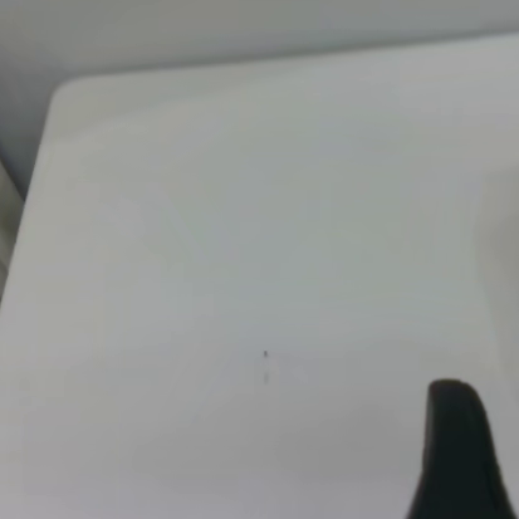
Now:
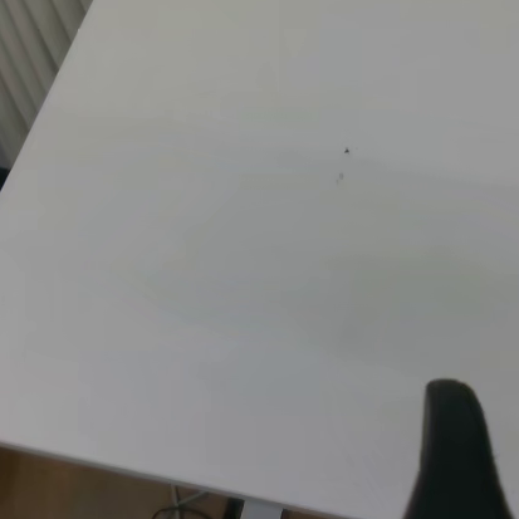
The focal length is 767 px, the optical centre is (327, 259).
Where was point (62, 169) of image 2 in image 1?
[9, 446]
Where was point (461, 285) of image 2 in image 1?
[395, 447]
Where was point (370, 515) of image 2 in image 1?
out of view
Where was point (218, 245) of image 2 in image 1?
[171, 475]
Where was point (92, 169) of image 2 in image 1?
[38, 438]
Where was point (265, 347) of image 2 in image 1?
out of view
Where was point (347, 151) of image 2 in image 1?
[264, 355]
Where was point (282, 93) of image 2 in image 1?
[194, 320]
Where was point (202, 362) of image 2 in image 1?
out of view
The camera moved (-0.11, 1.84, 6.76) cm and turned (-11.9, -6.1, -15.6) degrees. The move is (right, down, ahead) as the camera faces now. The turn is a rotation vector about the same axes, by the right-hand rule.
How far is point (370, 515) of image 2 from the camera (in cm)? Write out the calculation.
Same point in image 1: out of view, so can't triangulate
Estimated depth ≈ 40.8 cm
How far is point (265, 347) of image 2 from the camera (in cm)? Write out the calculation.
Same point in image 1: out of view, so can't triangulate
Estimated depth ≈ 45.1 cm
